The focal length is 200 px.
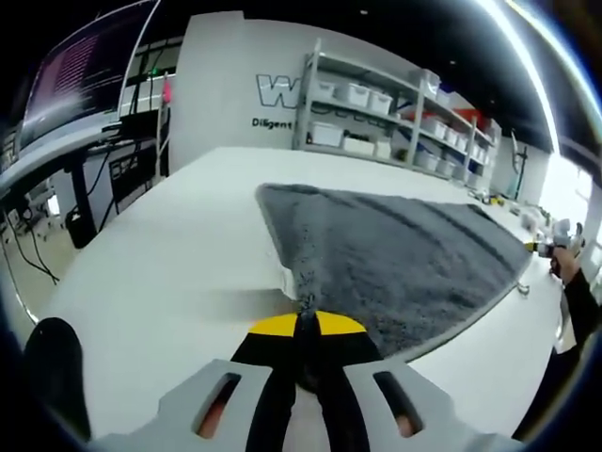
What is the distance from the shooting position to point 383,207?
32.9cm

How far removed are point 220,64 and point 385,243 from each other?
2.853 meters

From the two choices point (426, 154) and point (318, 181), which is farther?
point (426, 154)

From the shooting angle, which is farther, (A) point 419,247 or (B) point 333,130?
(B) point 333,130

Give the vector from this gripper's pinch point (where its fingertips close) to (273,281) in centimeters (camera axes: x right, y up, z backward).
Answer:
(-2.2, 0.7, -2.7)

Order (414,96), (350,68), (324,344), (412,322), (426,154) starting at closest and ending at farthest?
(324,344)
(412,322)
(350,68)
(414,96)
(426,154)

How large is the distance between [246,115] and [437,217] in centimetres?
256.2

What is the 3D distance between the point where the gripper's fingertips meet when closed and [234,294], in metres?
0.049

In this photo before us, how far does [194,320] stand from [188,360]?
0.030 metres

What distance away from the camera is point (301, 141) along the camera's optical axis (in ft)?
6.709

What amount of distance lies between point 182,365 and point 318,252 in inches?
5.89

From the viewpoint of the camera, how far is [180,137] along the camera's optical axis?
205.4 cm

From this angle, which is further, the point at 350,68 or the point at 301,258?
the point at 350,68

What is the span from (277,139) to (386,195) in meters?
2.381

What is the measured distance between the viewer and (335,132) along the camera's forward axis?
2.250m

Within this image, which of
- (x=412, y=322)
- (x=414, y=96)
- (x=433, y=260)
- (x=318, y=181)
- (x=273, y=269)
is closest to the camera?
(x=412, y=322)

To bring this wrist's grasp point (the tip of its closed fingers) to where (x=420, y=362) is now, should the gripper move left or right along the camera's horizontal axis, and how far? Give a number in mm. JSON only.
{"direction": "right", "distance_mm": 78}

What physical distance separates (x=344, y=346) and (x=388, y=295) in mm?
88

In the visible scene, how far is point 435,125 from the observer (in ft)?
7.453

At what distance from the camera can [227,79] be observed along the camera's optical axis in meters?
1.913

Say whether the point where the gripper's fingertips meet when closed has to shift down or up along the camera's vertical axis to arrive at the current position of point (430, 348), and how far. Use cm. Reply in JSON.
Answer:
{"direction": "down", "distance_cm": 3.4}

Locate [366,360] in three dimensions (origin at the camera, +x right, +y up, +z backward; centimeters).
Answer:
(2.4, -5.3, -6.3)

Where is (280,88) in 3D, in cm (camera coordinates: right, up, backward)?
(-31.6, 180.4, -216.2)

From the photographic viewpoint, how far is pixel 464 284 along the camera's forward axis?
6.32 inches

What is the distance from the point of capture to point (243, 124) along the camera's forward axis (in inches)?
89.71

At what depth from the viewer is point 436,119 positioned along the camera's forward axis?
276.2 centimetres

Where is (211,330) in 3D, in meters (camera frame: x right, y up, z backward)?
(-0.057, -0.064, -0.100)
